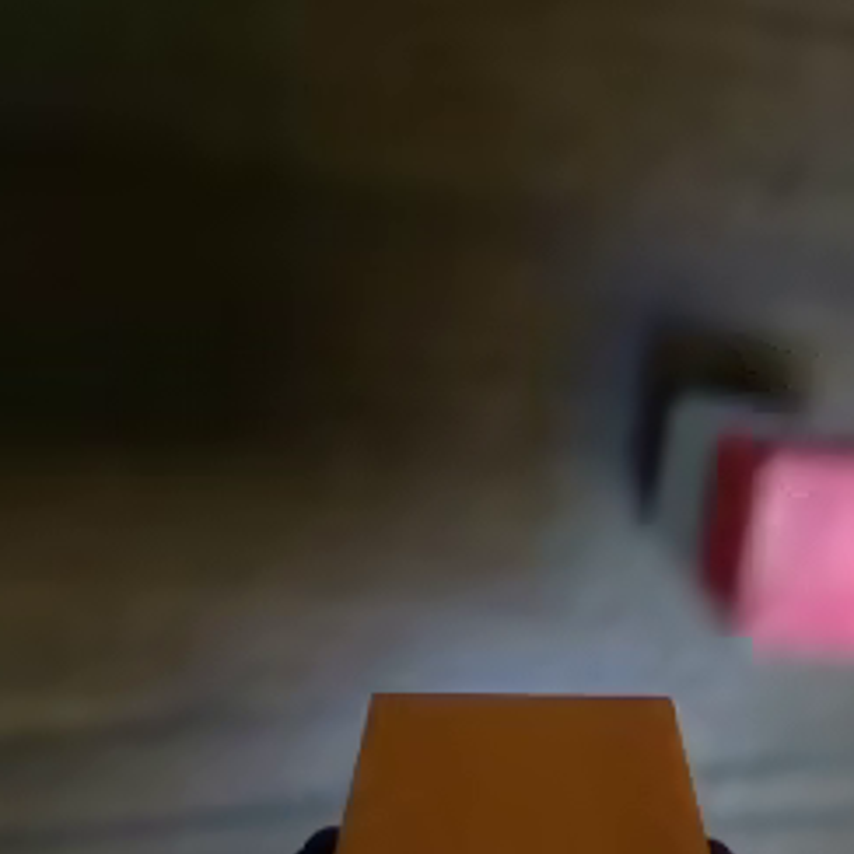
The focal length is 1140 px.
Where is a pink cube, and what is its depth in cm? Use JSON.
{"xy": [834, 512], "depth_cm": 15.1}
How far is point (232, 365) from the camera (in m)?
0.19
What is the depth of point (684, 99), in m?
0.19
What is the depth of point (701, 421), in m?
0.20
